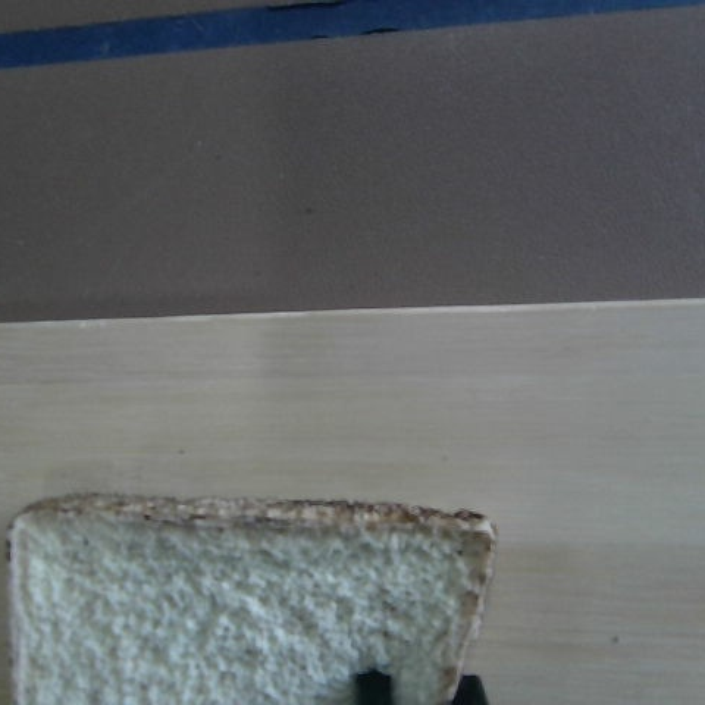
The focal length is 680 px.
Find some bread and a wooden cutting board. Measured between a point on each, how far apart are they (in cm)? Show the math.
Bread: pixel (150, 601), depth ≈ 15.5 cm
Wooden cutting board: pixel (641, 444), depth ≈ 15.5 cm
Offset across the image ≈ 11.7 cm
Depth offset = 15.5 − 15.5 = 0.0 cm
Total distance = √(offset across the image² + depth offset²) = √(11.7² + 0.0²) = 11.7 cm
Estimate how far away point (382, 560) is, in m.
0.150
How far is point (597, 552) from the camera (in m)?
0.155
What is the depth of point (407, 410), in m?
0.162
